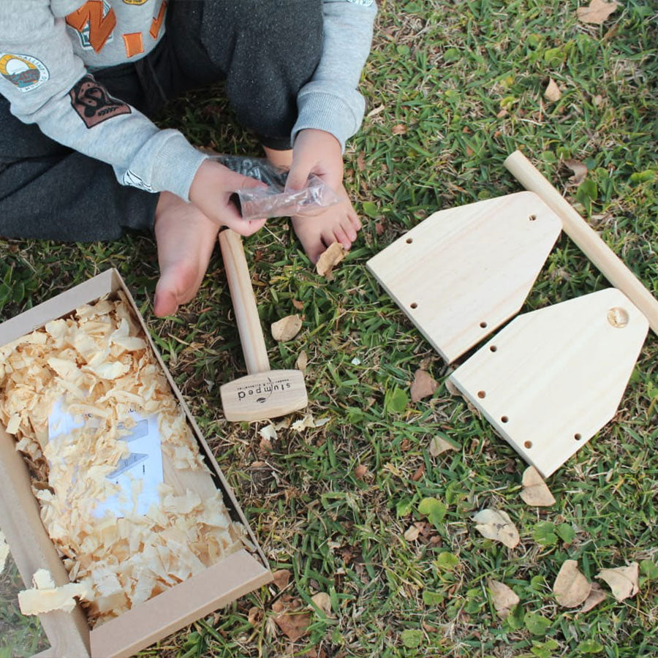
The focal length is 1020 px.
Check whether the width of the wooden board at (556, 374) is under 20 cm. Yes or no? yes
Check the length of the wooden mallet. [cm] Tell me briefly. Probably 19.7 cm.
